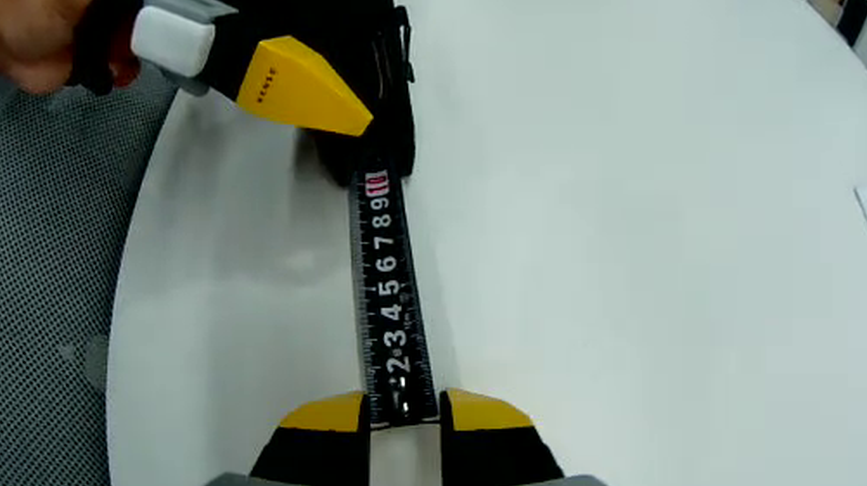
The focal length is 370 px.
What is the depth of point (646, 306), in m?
0.135
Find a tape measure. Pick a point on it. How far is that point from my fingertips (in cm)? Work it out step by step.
Where the fingertips would meet: pixel (423, 388), depth ≈ 12.5 cm
Tape measure: pixel (388, 298), depth ≈ 13.1 cm
Forward = object depth - fingertip depth = 13.1 - 12.5 = 0.6 cm
Right of the fingertips ≈ -1.3 cm
Down from the fingertips ≈ -3.4 cm
Total distance = √(forward² + right² + down²) = √(0.6² + (-1.3)² + (-3.4)²) = 3.7 cm
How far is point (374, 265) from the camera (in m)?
0.139
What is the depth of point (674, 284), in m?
0.137
